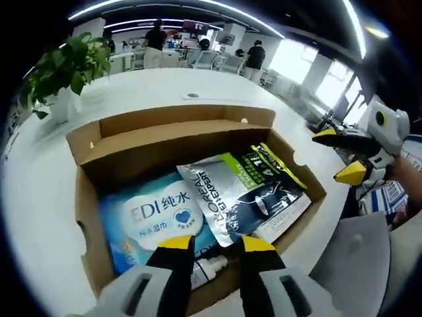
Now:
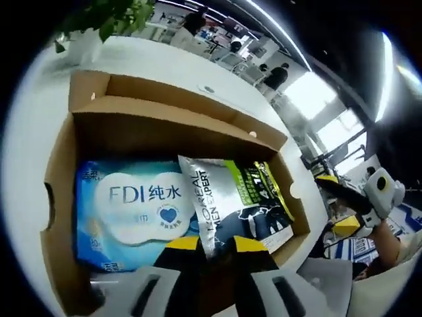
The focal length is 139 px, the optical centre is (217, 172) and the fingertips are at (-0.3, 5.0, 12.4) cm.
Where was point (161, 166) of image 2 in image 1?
[167, 179]
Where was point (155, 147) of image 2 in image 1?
[157, 166]
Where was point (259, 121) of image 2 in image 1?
[246, 106]
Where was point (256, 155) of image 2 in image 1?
[251, 139]
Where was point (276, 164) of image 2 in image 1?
[273, 140]
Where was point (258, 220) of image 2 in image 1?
[267, 199]
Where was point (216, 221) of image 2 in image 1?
[224, 211]
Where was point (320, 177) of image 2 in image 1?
[317, 135]
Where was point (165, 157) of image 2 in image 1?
[169, 170]
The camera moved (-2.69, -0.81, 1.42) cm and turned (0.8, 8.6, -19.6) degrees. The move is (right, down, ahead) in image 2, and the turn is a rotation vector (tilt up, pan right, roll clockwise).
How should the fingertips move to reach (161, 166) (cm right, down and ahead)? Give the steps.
Same point in image 1: (167, 179)
Lens distortion: small
With the camera's turn undone = (167, 179) rotated by (-0.8, -8.6, 19.6) degrees = (143, 159)
Disparity in x = 143 - 161 = -18 px
Pixels from centre = 143 - 217 = -74 px
Depth = (focal length · move right - pixels from centre · move ahead) / disparity = (139 · (-2.69) - (-74) · 1.42) / (-18) = (-373.91 - (-105.08)) / (-18) = -268.83 / (-18) = 14.9 cm
Right of the camera ≈ -6.4 cm
Down from the camera ≈ -0.6 cm
Offset = (right, down, depth) - fingertips = (-6.4, -0.6, 14.9) - (-0.3, 5.0, 12.4) = (-6.1, -5.6, 2.5) cm
Between the fingers? no
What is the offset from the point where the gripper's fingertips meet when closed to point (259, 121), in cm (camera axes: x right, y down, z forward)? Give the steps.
Same point in image 1: (246, 106)
Lens distortion: small
With the camera's turn undone = (246, 106) rotated by (-0.8, -8.6, 19.6) degrees = (244, 120)
Disparity in x = 244 - 259 = -15 px
Pixels from centre = 244 - 217 = 27 px
Depth = (focal length · move right - pixels from centre · move ahead) / disparity = (139 · (-2.69) - 27 · 1.42) / (-15) = (-373.91 - 38.34) / (-15) = -412.25 / (-15) = 27.5 cm
Right of the camera ≈ 9.0 cm
Down from the camera ≈ -10.9 cm
Offset = (right, down, depth) - fingertips = (9.0, -10.9, 27.5) - (-0.3, 5.0, 12.4) = (9.3, -15.9, 15.1) cm
Between the fingers? no
